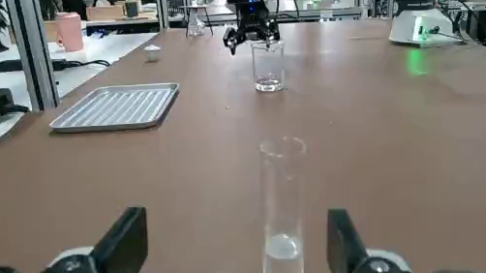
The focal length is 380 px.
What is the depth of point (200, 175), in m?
0.489
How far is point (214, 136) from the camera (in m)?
0.608
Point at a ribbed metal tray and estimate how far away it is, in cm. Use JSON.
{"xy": [136, 106], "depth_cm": 76.0}
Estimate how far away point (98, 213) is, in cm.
41.8
